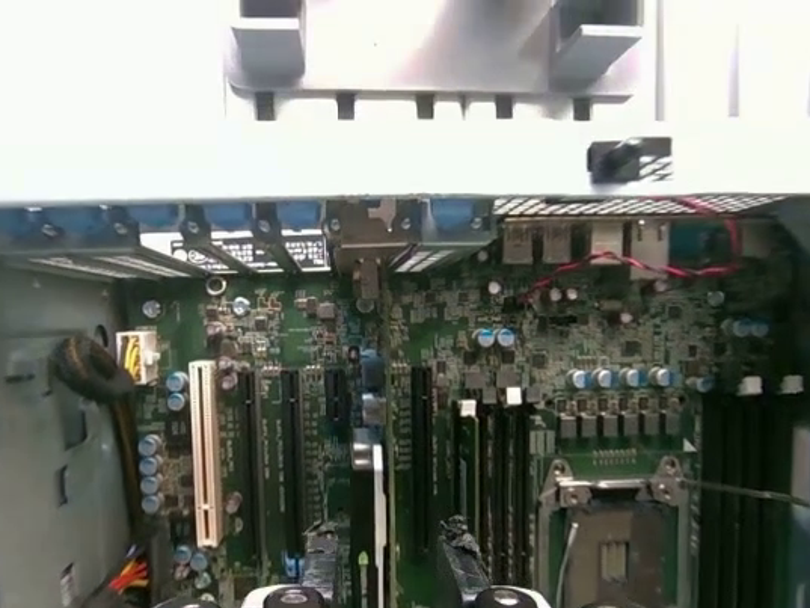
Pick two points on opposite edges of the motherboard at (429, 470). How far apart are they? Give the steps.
True size ≈ 28.1 cm
Endpoints: (143, 498), (719, 442)
Size in pixels = √((719 − 143)² + (498 − 442)²) = 579 px
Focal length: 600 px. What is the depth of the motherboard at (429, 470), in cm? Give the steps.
Depth = focal length × true size ÷ size in pixels = 600 × 28.1 ÷ 579 = 29.1 cm
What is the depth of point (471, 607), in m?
0.109
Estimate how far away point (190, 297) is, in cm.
27.8
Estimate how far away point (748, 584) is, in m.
0.296
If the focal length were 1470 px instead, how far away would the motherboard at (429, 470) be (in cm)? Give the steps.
Depth = focal length × true size ÷ size in pixels = 1470 × 28.1 ÷ 579 = 71.3 cm
